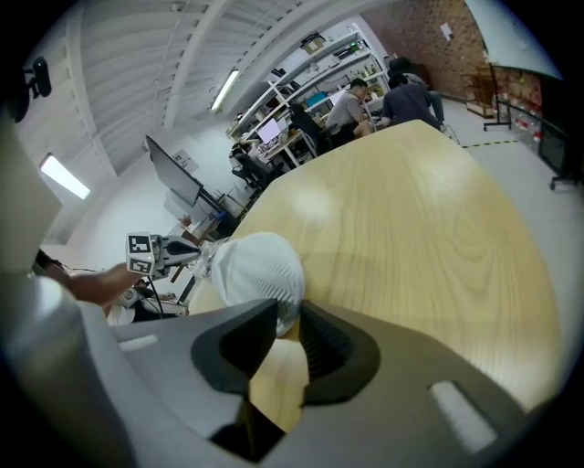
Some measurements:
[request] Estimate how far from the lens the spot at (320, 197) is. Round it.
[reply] roughly 11 inches
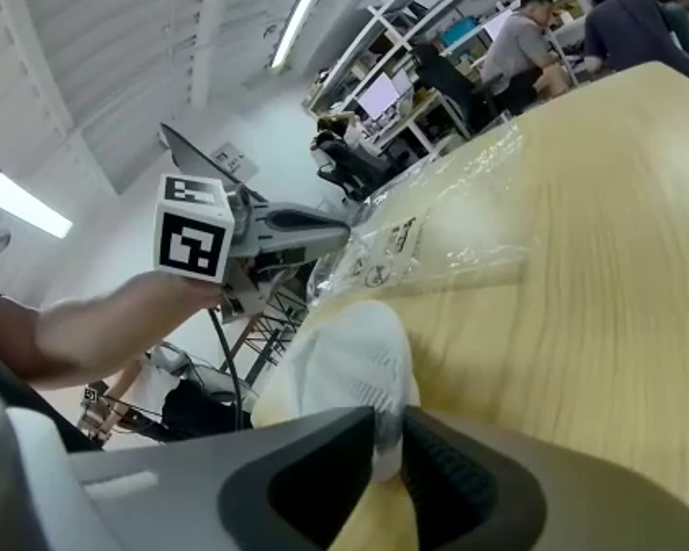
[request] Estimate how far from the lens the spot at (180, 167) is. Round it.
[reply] roughly 58 inches
